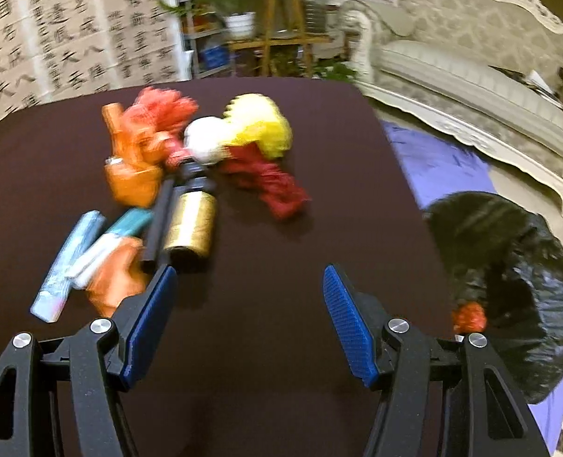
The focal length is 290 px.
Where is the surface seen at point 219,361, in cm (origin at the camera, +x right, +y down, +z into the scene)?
(-3.0, 6.9, 13.4)

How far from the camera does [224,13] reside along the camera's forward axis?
3.691 feet

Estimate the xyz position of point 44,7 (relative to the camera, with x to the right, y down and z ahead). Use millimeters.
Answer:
(-828, -771, 515)

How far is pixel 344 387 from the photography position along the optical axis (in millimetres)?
126

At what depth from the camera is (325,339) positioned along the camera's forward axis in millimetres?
144

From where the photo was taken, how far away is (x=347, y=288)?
10.3 centimetres

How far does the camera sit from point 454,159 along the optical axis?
130.6cm

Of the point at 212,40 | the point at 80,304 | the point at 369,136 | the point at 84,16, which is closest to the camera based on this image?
the point at 80,304

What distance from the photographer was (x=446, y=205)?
1.019ft

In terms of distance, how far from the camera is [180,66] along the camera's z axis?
3.661 ft

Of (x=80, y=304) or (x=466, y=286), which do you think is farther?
(x=466, y=286)

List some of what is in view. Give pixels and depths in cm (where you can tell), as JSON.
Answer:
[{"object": "black bag", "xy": [531, 270]}, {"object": "gold roll", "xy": [192, 230], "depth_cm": 16.6}, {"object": "red rag", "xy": [274, 181], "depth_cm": 19.2}, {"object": "pale sofa", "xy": [475, 69], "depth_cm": 109.3}, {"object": "red scrap", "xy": [470, 316], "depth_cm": 33.8}]

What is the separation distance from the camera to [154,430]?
105 millimetres

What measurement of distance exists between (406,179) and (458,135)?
1.48m

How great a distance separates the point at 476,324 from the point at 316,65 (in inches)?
65.18

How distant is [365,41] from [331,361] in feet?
5.76

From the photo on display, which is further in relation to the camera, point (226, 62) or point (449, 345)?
point (226, 62)

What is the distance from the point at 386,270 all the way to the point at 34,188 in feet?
1.11
